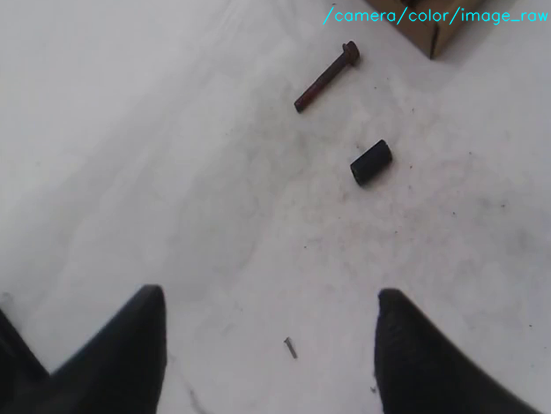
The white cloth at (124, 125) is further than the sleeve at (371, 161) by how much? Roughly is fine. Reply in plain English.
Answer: It's 8 cm deeper.
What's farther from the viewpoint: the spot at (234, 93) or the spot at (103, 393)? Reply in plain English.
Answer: I think the spot at (234, 93).
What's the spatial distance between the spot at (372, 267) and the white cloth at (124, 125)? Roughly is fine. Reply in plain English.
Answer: Roughly 25 cm in a straight line.
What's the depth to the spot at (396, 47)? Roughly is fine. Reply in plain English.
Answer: I'd estimate 34 cm.
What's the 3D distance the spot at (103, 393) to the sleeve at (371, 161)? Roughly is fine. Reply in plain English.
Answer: Around 27 cm.
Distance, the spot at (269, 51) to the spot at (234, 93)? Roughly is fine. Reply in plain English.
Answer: approx 4 cm
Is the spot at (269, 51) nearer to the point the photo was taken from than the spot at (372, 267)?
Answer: No.
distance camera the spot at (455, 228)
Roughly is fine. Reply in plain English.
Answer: Close to 31 cm.
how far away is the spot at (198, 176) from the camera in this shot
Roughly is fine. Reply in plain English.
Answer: The camera is 36 cm from the spot at (198, 176).
